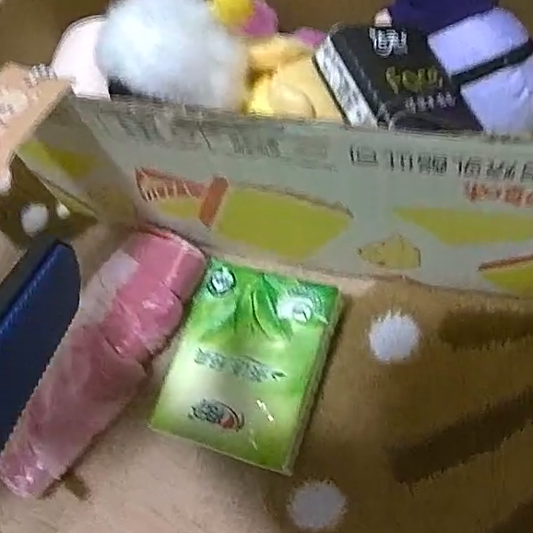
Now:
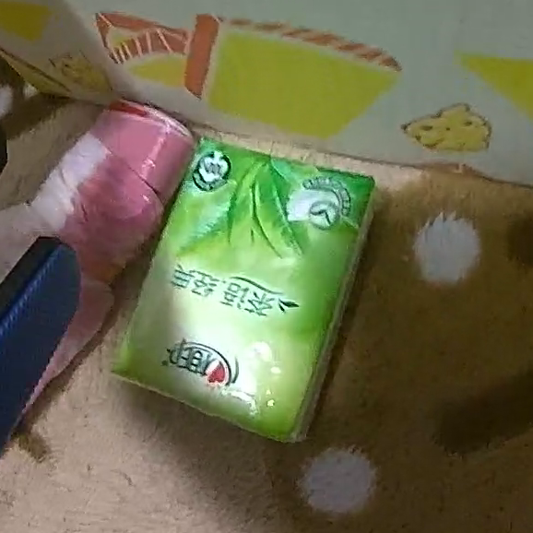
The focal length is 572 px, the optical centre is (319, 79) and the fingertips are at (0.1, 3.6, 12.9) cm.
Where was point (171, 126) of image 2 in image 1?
[187, 247]
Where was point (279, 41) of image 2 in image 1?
[271, 196]
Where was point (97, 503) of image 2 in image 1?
[129, 531]
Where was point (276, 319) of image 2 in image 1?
[270, 385]
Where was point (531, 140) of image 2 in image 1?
[451, 259]
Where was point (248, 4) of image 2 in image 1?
[250, 173]
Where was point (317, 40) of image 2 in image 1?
[297, 196]
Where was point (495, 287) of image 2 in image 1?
[431, 362]
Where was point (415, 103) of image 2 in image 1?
[365, 236]
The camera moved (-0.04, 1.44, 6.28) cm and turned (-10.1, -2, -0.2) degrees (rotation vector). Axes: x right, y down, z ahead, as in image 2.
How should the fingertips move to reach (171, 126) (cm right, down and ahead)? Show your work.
In image 1: (187, 247)
Lens distortion: too large to triangulate
Estimated depth ≈ 17.6 cm
Right of the camera ≈ -4.7 cm
Down from the camera ≈ 1.5 cm
Offset = (right, down, depth) − fingertips = (-4.7, 1.5, 17.6) − (0.1, 3.6, 12.9) = (-4.8, -2.1, 4.7) cm
If I closed now, would that point be between the fingertips? no
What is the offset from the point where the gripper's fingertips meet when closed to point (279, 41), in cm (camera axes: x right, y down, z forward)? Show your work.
In image 1: (271, 196)
Lens distortion: small
Without the rotation = (271, 196) rotated by (10.1, 2, 0.2) degrees = (292, 93)
Shift in y = 93 − 41 = 52 px
Pixels from centre = 93 − 79 = 14 px
Depth = (focal length × move down − pixels from centre × move ahead) ÷ shift = (572 × 1.44 − 14 × 6.28) ÷ 52 = (823.68 − 87.92) ÷ 52 = 735.76 ÷ 52 = 14.1 cm
Right of the camera = (x − centre x) × depth ÷ focal length = (279 − 319) × 14.1 ÷ 572 = -1.0 cm
Down from the camera = (y − centre y) × depth ÷ focal length = (41 − 79) × 14.1 ÷ 572 = -0.9 cm
Offset = (right, down, depth) − fingertips = (-1.0, -0.9, 14.1) − (0.1, 3.6, 12.9) = (-1.1, -4.5, 1.2) cm
If I closed now, would that point be between the fingertips? no
